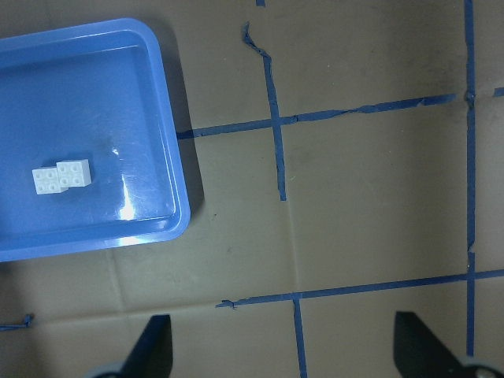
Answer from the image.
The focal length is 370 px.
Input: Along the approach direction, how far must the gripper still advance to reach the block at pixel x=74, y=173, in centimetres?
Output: 30.2
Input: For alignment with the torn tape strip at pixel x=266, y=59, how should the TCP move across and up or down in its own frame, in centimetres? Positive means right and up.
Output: (0.3, 18.1)
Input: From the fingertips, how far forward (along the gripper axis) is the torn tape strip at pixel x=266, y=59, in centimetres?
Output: 30.1
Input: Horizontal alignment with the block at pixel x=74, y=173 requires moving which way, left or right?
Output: left
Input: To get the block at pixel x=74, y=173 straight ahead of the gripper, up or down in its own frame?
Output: up
